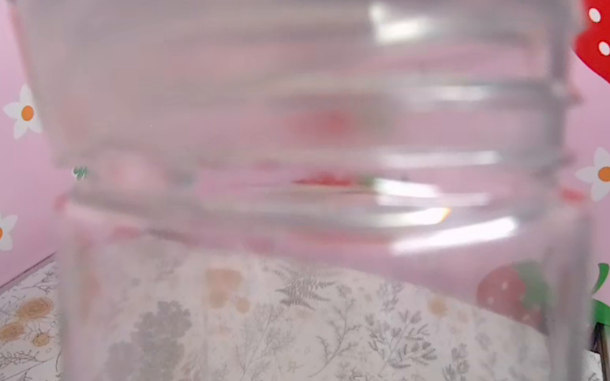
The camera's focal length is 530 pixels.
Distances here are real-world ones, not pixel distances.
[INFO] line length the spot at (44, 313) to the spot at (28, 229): 12.8 centimetres.
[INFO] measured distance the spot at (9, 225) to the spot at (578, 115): 70.5 centimetres.
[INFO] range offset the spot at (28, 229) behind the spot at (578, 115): 11.2 centimetres.
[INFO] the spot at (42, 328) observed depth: 61.6 centimetres.
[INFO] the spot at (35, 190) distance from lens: 70.8 centimetres.
